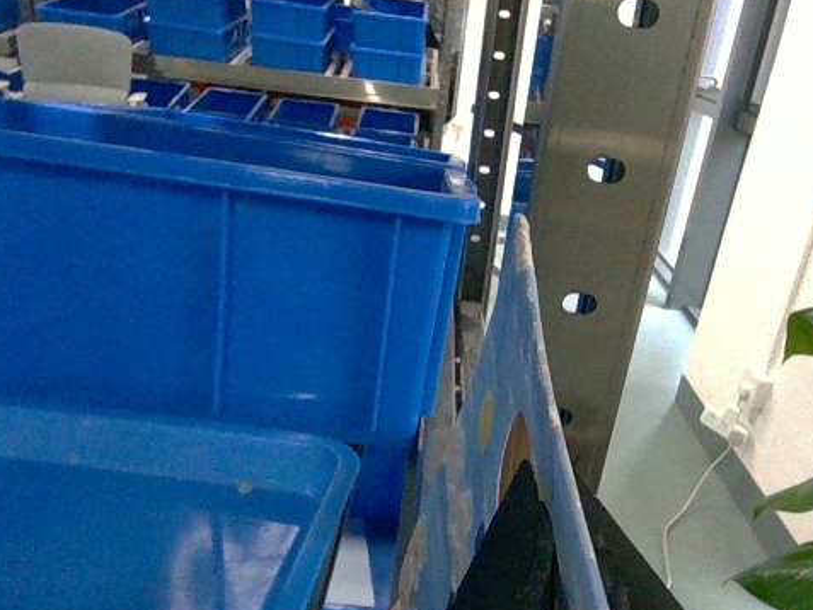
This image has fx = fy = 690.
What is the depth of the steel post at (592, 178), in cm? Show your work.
Actual size ≈ 5.0 cm
Opposite edges: (536, 167), (671, 195)
Apparent size = √((671 - 536)² + (195 - 167)²) = 138 px
Depth = focal length × actual size / apparent size = 690 × 5.0 / 138 = 25.0 cm
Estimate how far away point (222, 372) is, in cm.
41.4
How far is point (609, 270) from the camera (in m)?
0.256
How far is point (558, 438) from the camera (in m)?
0.091
